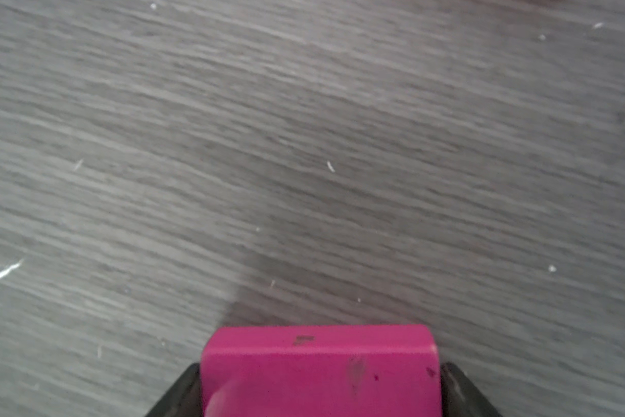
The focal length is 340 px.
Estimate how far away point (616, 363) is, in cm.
9.1
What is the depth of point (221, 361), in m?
0.081
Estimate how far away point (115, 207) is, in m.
0.103
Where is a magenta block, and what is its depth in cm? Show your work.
Position in the image: (313, 394)
Edge pixels: (203, 399), (440, 397)
Size in the image = √((440 − 203)² + (399 − 397)²) = 237 px
Real size ≈ 5.6 cm
Depth = focal length × real size / size in the image = 340 × 5.6 / 237 = 8.0 cm
